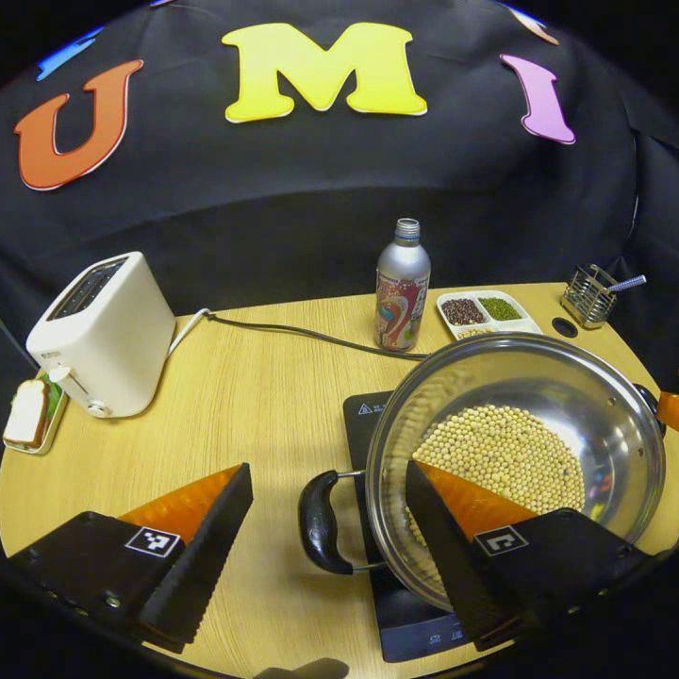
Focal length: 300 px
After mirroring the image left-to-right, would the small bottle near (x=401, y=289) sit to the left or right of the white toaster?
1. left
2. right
1. left

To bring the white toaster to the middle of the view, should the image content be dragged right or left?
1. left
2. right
2. right

